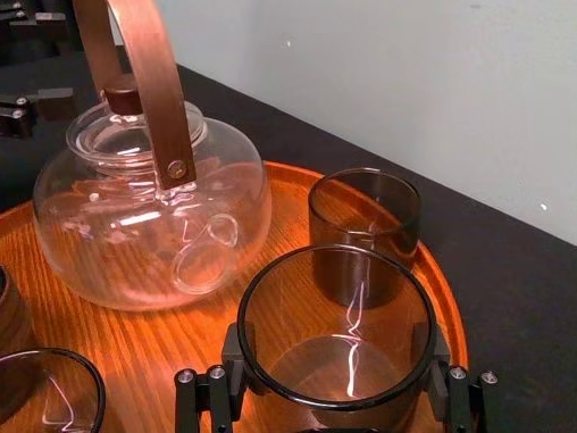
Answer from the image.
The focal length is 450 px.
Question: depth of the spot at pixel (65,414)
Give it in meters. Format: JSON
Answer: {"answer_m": 0.221}

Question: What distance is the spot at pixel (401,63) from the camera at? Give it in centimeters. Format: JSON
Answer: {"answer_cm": 37.7}

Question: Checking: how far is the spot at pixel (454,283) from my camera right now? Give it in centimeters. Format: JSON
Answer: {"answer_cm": 28.8}

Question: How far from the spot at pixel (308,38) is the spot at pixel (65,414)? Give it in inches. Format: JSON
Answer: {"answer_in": 15.1}

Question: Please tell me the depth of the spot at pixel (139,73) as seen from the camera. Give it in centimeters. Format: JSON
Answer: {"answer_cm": 19.8}

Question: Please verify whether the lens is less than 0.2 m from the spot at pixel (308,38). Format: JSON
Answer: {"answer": false}

